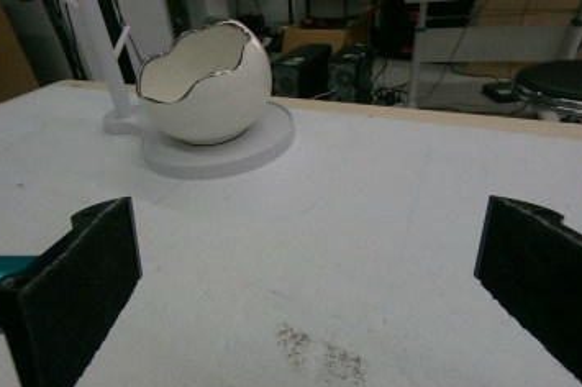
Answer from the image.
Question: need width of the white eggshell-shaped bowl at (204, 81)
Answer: 5 in.

